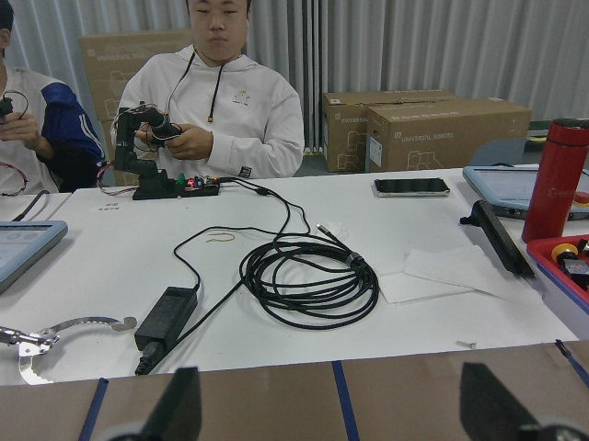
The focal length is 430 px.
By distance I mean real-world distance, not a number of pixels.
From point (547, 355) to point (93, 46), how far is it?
106.43 inches

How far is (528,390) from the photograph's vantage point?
0.41m

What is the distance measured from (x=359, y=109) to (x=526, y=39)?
147.9 cm

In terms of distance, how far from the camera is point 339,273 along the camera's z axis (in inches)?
27.95

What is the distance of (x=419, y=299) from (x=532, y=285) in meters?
0.19

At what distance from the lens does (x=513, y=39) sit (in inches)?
123.20

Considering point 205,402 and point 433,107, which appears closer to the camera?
point 205,402

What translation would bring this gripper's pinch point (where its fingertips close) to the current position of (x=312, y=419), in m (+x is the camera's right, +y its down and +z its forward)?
(0.001, 0.124, 0.228)

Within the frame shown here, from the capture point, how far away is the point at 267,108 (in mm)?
1323

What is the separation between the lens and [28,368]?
1.753 feet

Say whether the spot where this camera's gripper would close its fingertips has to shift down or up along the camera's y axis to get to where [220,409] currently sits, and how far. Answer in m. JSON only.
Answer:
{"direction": "down", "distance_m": 0.120}

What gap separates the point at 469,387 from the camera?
0.454 feet

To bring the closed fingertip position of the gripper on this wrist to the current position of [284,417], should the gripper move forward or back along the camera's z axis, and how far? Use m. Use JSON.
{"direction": "forward", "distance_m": 0.231}

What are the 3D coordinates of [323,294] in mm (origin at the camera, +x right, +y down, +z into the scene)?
(37, 118, 657)

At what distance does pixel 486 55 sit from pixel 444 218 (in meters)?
2.81

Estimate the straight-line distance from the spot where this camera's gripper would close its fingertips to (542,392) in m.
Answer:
0.35

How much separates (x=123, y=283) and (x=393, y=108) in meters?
2.26

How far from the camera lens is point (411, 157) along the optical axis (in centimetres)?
251.6

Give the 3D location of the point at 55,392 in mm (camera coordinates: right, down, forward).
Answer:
(-241, 173, 419)

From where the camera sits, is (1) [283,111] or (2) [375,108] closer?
(1) [283,111]

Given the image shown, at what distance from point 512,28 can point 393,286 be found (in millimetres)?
3173

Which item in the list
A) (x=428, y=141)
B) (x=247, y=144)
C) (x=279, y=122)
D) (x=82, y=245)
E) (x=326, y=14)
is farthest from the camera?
(x=326, y=14)

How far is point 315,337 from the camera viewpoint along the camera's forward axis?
0.59 m

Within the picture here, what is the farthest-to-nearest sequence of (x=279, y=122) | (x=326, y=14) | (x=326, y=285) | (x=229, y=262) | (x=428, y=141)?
(x=326, y=14)
(x=428, y=141)
(x=279, y=122)
(x=229, y=262)
(x=326, y=285)

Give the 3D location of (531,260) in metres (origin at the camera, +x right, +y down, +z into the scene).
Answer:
(0.384, 0.070, 0.704)

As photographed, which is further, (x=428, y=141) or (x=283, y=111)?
(x=428, y=141)

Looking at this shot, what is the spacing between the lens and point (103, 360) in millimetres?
556
